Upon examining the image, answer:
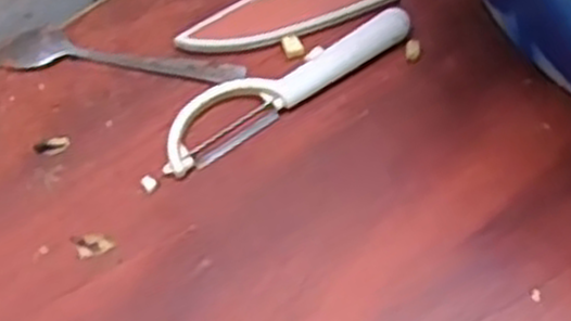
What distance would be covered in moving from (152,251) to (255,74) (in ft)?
0.357

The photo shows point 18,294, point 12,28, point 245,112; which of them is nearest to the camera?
point 18,294

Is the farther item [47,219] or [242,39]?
[242,39]

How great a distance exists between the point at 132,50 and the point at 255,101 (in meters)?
0.076

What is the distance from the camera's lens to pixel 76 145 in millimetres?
420

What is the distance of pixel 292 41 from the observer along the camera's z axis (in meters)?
0.441

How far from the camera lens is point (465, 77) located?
0.428 meters

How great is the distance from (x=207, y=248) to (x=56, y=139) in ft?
0.330

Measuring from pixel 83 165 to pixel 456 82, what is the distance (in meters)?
0.189

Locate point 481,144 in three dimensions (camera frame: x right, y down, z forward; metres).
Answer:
(0.093, -0.007, 0.406)

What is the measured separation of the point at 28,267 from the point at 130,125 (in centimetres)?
8.6

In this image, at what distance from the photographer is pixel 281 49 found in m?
0.441

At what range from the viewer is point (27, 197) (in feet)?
1.334

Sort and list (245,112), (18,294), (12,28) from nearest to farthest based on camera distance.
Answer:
(18,294), (245,112), (12,28)

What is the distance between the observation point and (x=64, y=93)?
1.429ft

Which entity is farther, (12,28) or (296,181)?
(12,28)

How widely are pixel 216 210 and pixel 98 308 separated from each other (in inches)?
2.70

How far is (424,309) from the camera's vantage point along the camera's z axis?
365 mm

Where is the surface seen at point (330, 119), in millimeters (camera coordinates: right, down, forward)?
(22, -20, 417)

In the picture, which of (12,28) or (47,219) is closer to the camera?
(47,219)

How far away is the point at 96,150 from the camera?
1.370ft

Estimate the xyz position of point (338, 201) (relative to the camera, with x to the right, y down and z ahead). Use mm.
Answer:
(25, 19, 396)

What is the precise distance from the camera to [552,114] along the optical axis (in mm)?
412
